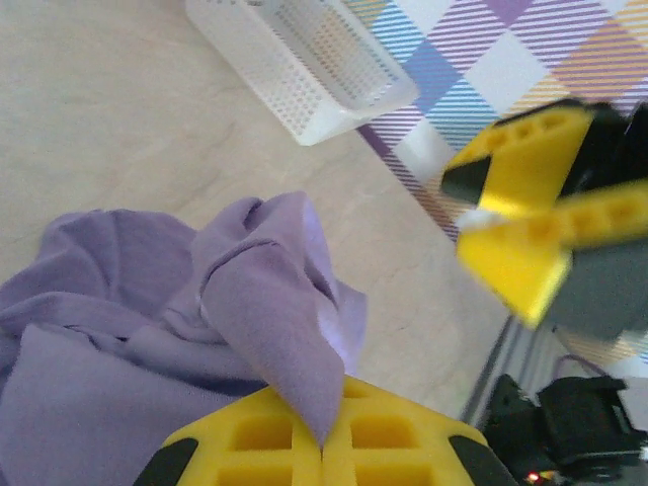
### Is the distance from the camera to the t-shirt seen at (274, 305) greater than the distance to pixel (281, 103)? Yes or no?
no

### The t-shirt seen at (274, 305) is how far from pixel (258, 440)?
1.0 inches

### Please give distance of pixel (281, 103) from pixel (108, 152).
9.5 inches

